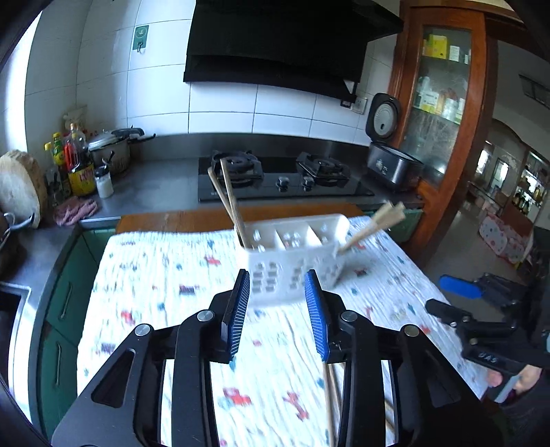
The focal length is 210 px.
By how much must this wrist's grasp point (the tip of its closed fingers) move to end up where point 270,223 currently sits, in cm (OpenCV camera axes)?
(-1.1, -3.3, 19.7)

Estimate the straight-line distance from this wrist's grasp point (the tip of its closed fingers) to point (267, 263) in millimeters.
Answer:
160

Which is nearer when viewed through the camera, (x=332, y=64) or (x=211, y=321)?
(x=211, y=321)

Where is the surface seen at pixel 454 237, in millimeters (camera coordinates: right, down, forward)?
(1461, 125, 1297)

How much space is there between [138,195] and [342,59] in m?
1.114

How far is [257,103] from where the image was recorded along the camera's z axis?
3.080 feet

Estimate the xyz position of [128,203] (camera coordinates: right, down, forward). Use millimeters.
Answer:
(-496, -64, 578)

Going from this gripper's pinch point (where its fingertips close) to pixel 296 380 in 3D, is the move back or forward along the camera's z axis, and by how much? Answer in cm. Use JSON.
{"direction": "forward", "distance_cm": 11.7}

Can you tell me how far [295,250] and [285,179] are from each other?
0.543m

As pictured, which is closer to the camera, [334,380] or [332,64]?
[334,380]

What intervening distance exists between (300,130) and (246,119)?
1.018 feet

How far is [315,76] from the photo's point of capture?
87.6cm

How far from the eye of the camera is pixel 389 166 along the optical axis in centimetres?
94.6

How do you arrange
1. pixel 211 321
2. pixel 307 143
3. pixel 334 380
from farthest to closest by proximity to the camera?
pixel 307 143 > pixel 334 380 > pixel 211 321

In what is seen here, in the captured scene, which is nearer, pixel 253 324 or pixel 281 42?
pixel 253 324

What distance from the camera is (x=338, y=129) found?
1.155 metres

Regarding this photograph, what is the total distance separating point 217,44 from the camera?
63.1 centimetres

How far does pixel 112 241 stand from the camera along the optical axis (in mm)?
410

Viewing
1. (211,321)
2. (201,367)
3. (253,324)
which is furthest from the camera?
(253,324)

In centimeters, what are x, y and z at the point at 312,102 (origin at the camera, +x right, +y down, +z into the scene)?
(19.2, -65.2, 101.2)

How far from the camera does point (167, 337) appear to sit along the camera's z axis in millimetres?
69

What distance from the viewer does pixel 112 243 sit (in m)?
0.403

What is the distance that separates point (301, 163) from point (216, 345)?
1014 mm

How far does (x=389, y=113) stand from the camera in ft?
3.259

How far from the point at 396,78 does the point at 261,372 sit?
1.563 metres

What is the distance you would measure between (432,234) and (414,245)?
0.463ft

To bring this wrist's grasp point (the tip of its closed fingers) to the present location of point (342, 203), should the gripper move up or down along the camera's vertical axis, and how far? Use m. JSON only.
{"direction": "up", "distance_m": 0.102}
